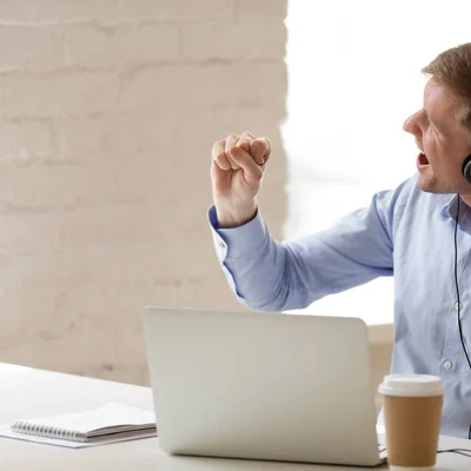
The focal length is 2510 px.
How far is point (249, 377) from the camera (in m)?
3.529
